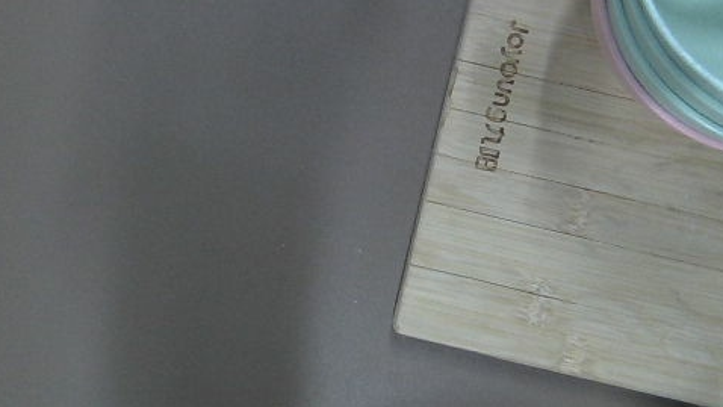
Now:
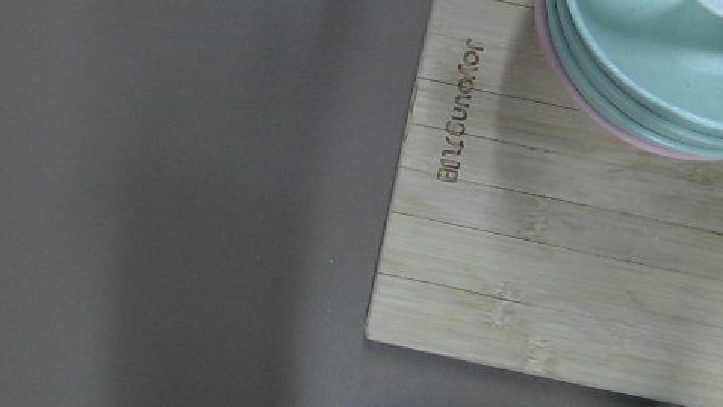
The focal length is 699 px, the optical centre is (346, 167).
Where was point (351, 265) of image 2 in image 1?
[381, 255]
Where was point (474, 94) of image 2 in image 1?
[517, 79]
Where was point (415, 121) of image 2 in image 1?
[453, 106]
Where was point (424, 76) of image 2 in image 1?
[464, 58]
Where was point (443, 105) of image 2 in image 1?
[484, 89]
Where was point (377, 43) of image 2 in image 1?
[414, 21]
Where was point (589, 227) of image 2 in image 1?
[633, 223]
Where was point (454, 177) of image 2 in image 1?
[493, 166]
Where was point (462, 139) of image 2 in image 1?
[502, 127]
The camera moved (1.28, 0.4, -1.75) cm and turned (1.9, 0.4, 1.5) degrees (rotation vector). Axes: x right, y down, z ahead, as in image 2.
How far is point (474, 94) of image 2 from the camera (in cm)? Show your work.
Same point in image 1: (517, 79)
Lens distortion: small
With the camera's turn undone = (517, 79) rotated by (-1.9, -0.4, -1.5) degrees = (509, 98)
Shift in x = 509 - 474 = 35 px
Pixels from centre = 509 - 346 = 163 px
Depth = (focal length * move right - pixels from centre * move ahead) / shift = (699 * 1.28 - 163 * (-1.75)) / 35 = (894.72 - (-285.25)) / 35 = 1179.97 / 35 = 33.7 cm
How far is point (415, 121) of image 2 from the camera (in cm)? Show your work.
Same point in image 1: (453, 106)
Lens distortion: small
With the camera's turn undone = (453, 106) rotated by (-1.9, -0.4, -1.5) degrees = (446, 127)
Shift in x = 446 - 415 = 31 px
Pixels from centre = 446 - 346 = 100 px
Depth = (focal length * move right - pixels from centre * move ahead) / shift = (699 * 1.28 - 100 * (-1.75)) / 31 = (894.72 - (-175)) / 31 = 1069.72 / 31 = 34.5 cm
